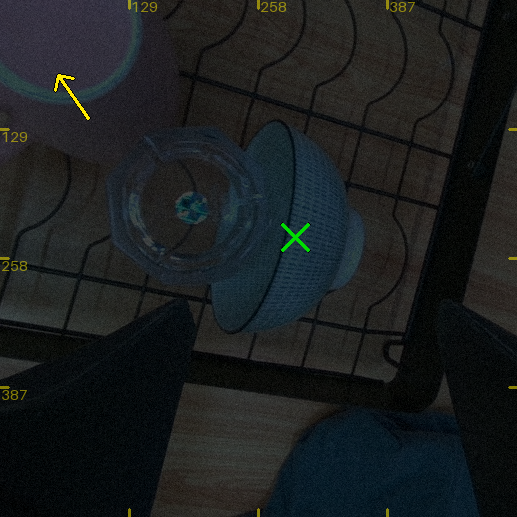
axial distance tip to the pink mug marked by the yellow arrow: 7 centimetres
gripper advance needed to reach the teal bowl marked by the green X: 5 centimetres
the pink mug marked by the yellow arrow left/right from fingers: left 9 centimetres
